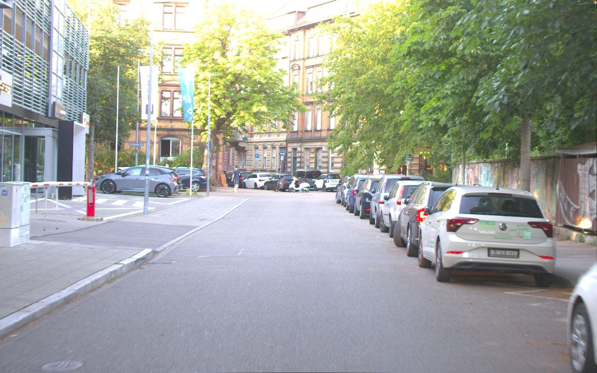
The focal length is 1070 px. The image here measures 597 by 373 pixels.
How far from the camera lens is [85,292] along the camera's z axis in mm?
13132

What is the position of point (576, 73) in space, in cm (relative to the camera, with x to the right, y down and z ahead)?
(400, -155, 1526)

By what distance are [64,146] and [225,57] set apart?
32.8 meters

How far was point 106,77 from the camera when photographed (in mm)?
61489

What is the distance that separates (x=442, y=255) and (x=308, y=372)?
27.3 ft

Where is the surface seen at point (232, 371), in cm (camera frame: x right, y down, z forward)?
(-47, 140, 792)

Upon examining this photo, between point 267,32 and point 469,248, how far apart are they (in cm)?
6087

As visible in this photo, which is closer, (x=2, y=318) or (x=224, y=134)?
(x=2, y=318)

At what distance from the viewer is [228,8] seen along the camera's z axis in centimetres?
7578

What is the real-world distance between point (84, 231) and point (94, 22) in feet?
129

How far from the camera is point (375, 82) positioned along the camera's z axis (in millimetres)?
48113

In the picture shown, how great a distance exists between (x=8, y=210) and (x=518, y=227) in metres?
8.65

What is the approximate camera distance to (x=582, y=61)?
16875 mm

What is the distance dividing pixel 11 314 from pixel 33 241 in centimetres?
882

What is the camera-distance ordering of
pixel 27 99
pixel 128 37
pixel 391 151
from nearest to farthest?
pixel 27 99 < pixel 391 151 < pixel 128 37

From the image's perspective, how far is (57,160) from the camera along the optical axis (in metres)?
42.1

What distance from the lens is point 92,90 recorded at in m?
55.5

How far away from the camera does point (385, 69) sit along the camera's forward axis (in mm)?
47894

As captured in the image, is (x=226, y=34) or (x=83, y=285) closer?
(x=83, y=285)

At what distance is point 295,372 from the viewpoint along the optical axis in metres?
8.01

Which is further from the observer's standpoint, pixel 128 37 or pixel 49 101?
pixel 128 37

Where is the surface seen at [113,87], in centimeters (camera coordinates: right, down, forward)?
(-1004, -518, 5840)

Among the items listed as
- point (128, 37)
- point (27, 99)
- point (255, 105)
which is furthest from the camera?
point (255, 105)
